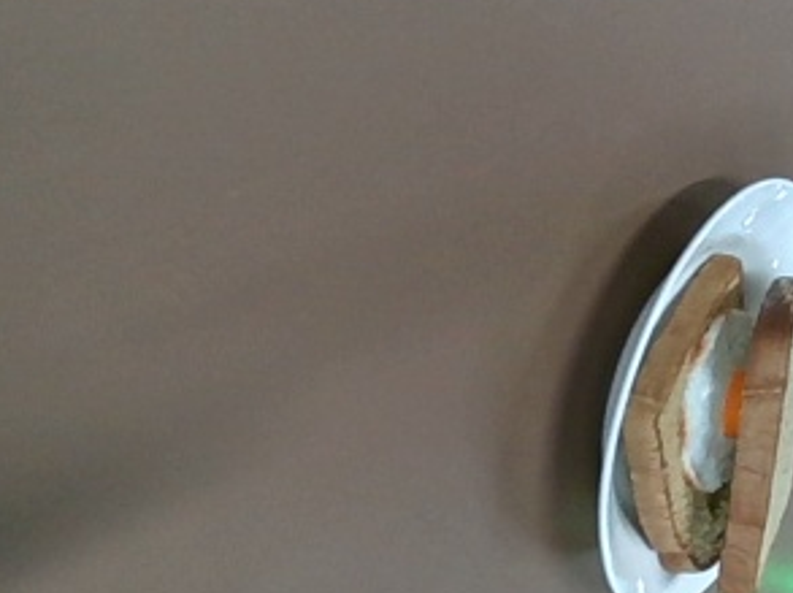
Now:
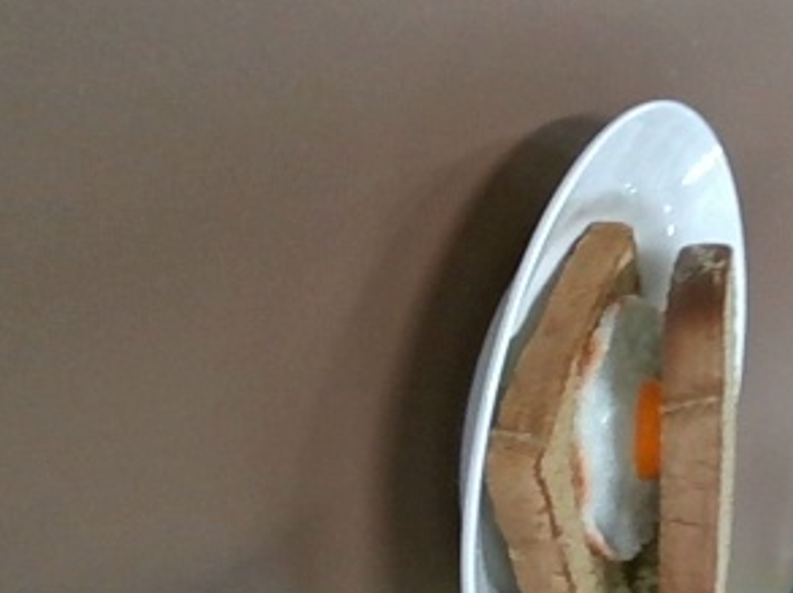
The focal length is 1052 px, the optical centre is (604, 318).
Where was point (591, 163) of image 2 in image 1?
[720, 219]
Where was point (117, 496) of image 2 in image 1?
[425, 410]
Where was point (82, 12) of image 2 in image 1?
[444, 154]
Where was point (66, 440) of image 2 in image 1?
[408, 377]
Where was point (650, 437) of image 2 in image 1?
[735, 410]
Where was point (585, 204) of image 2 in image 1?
[713, 242]
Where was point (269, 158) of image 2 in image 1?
[520, 222]
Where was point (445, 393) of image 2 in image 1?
[601, 365]
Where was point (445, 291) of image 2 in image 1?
[609, 299]
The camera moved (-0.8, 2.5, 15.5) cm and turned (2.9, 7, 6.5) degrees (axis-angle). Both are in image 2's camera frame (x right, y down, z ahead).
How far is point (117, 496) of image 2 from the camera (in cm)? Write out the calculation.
In image 1: (425, 410)
Lens distortion: small
With the camera's turn undone = (425, 410) rotated by (-2.9, -7, -6.5) degrees = (303, 495)
Disparity in x = 303 − 117 = 186 px
Pixels from centre = 303 − 604 = -301 px
Depth = (focal length × move right − pixels from centre × move ahead) / disparity = (1052 × (-0.8) − (-301) × 15.5) / 186 = (-841.6 − (-4665.5)) / 186 = 3823.9 / 186 = 20.6 cm
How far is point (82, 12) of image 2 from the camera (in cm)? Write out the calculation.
In image 1: (444, 154)
Lens distortion: small
With the camera's turn undone = (444, 154) rotated by (-2.9, -7, -6.5) degrees = (296, 231)
Disparity in y = 231 − 12 = 219 px
Pixels from centre = 231 − 318 = -87 px
Depth = (focal length × move down − pixels from centre × move ahead) / disparity = (1052 × 2.5 − (-87) × 15.5) / 219 = (2630 − (-1348.5)) / 219 = 3978.5 / 219 = 18.2 cm
